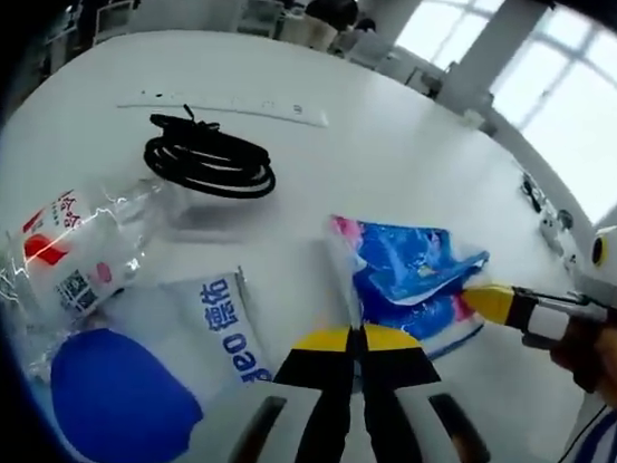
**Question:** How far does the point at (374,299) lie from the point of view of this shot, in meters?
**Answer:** I'd say 0.120 m.

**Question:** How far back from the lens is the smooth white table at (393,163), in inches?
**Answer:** 11.4 in from the camera.

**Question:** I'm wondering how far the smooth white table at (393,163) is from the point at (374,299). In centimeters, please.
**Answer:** Approximately 22.6 cm.

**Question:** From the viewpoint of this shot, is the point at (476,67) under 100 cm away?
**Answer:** no

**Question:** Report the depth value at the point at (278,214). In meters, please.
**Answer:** 0.180 m from the camera.

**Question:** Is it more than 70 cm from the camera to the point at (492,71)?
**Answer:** yes

